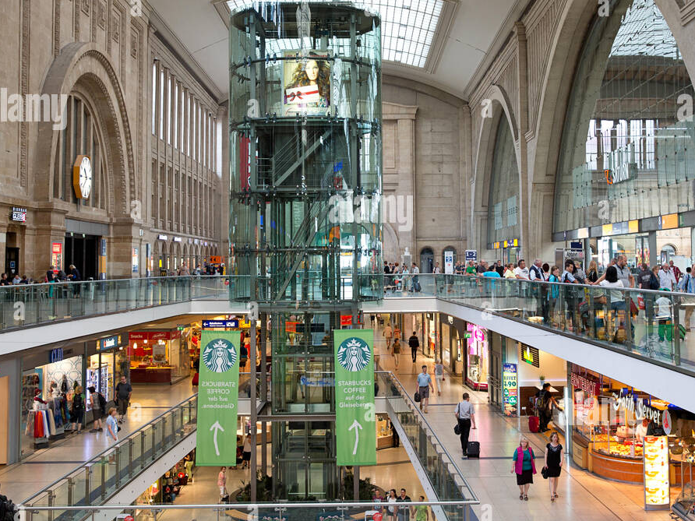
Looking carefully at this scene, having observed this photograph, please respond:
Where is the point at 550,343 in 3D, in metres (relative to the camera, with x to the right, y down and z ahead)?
(4.28, 1.76, 14.50)

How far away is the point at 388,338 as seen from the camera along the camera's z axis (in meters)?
39.6

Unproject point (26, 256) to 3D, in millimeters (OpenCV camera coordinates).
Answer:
(-11079, -141, 24315)

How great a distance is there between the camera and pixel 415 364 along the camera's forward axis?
109 ft

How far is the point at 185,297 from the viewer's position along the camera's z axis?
25244 millimetres

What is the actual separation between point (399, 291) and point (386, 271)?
30.5 feet

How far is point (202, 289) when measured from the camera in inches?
1027

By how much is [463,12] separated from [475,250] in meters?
17.8

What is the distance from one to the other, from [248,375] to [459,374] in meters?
9.34

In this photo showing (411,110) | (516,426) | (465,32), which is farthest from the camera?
(411,110)

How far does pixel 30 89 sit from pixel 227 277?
9434 millimetres

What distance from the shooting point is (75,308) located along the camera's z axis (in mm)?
17374

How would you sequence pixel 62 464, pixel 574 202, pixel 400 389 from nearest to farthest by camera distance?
pixel 62 464, pixel 400 389, pixel 574 202

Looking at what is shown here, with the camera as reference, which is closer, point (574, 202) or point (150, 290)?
point (150, 290)

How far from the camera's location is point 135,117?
3496 centimetres

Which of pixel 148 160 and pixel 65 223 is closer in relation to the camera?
pixel 65 223

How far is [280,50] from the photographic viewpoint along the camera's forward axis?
2107 cm

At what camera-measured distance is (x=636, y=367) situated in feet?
34.4

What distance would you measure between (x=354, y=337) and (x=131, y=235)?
2081 cm

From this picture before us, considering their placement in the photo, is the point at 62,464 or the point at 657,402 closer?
the point at 657,402

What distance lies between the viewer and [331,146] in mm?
21338

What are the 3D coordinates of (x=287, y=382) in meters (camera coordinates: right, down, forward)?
(-1.79, 3.64, 20.79)

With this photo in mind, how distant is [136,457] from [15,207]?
10584 millimetres
